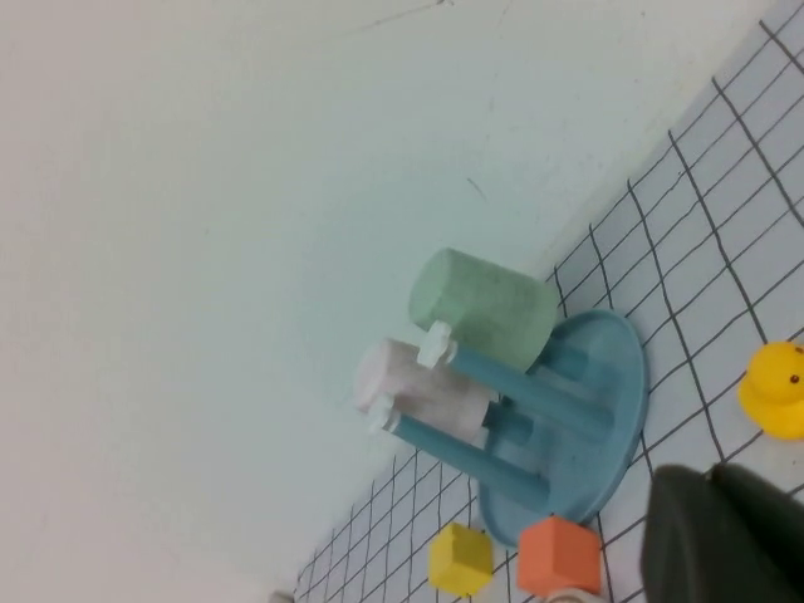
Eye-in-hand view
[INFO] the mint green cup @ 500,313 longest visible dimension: 8.1cm
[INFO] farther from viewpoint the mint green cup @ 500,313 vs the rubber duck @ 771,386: The mint green cup
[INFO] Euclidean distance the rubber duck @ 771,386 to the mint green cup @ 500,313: 15.0cm
